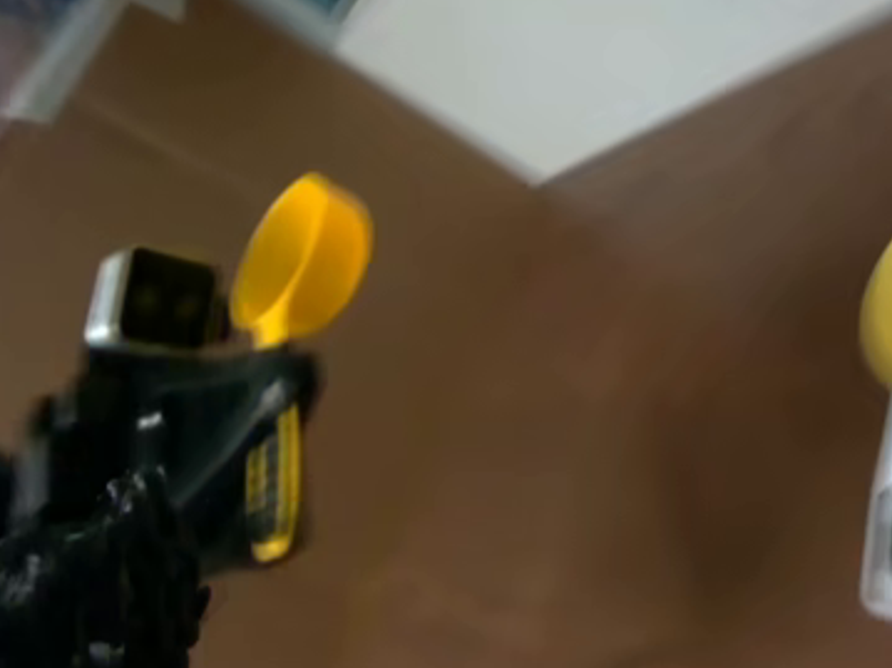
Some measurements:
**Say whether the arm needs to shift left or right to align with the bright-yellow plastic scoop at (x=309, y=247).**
left

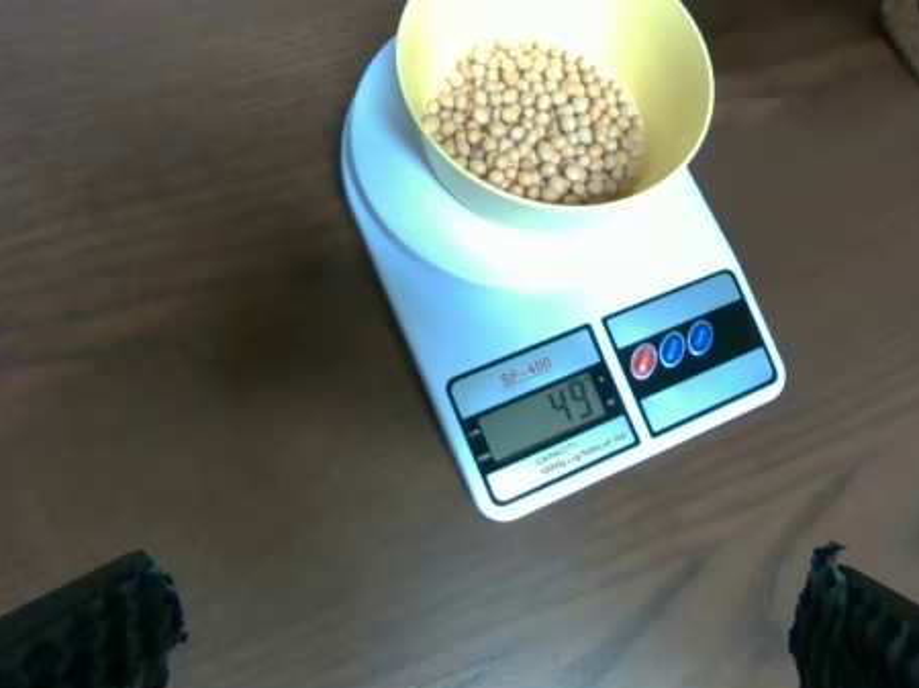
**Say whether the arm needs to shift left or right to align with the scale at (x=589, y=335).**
right

